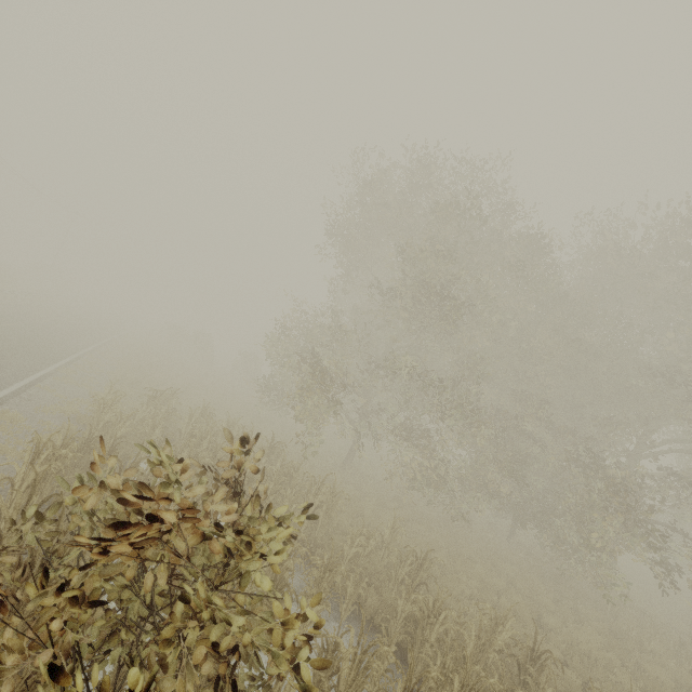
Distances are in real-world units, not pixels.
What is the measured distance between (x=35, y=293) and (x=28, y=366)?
24.5m

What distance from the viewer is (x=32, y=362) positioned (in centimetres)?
1473

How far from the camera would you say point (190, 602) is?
2520 millimetres

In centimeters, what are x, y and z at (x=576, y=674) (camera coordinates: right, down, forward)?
(586, 834, 879)

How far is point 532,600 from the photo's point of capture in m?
12.3

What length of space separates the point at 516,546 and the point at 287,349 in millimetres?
15337

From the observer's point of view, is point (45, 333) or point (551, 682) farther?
point (45, 333)

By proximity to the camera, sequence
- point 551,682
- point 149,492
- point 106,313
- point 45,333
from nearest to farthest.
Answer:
point 149,492 < point 551,682 < point 45,333 < point 106,313

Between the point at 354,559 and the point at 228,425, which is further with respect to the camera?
the point at 228,425

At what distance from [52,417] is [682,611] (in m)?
31.3

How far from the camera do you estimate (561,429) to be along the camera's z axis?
14.6 meters

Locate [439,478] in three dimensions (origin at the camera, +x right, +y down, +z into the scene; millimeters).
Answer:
(4082, 5781, 15102)

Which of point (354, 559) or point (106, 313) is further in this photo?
point (106, 313)

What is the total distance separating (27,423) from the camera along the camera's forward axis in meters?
9.93

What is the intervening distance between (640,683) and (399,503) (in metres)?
9.36

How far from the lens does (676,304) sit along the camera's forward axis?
15.1 m

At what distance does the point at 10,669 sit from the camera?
260cm

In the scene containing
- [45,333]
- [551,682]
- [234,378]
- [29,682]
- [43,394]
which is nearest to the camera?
[29,682]

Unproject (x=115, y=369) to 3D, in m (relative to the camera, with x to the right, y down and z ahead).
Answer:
(-13.60, 1.37, 20.39)

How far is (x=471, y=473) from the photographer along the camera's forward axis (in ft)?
53.0

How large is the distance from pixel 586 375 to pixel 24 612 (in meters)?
19.1

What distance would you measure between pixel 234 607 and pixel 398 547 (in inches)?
349
